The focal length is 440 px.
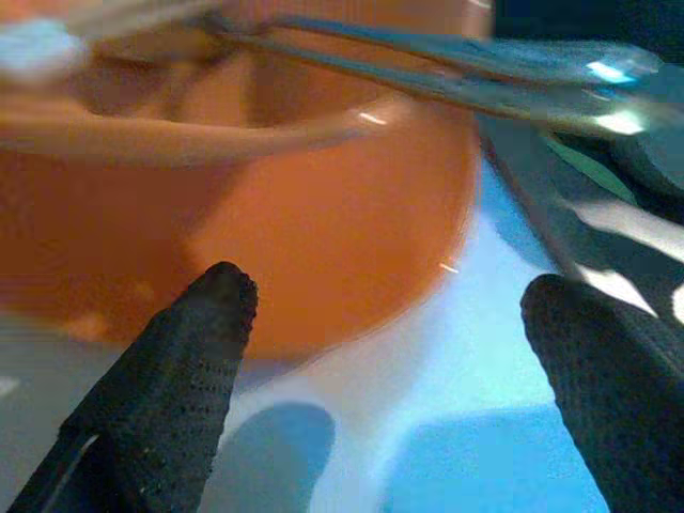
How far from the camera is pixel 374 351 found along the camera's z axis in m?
0.141

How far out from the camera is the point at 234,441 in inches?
4.80

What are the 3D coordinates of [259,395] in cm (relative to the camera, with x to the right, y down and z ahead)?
(-2.6, 4.1, 12.8)

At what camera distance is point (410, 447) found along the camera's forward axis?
13.2cm

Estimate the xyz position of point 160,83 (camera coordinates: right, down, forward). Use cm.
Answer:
(-6.2, -5.8, 14.2)

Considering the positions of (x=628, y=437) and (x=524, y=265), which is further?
(x=524, y=265)

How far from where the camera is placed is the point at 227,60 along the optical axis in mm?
153

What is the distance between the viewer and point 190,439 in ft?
0.221

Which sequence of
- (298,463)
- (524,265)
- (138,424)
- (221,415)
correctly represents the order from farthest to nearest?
(524,265) > (298,463) > (221,415) > (138,424)

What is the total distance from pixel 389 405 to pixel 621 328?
0.081m

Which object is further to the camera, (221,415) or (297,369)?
(297,369)

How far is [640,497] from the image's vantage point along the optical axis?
0.209ft

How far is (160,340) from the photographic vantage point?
6.8cm

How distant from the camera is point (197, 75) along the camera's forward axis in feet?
0.499

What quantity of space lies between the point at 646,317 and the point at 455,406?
78mm

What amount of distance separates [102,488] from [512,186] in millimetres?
179

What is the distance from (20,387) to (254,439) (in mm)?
61

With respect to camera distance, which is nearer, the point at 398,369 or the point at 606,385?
the point at 606,385

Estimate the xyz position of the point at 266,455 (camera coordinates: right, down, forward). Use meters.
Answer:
(-0.023, 0.056, 0.122)

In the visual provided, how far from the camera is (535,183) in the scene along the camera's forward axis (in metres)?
0.193

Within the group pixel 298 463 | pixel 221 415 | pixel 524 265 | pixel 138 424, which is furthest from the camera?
pixel 524 265

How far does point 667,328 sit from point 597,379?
14 mm

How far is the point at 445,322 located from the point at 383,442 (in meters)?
0.046
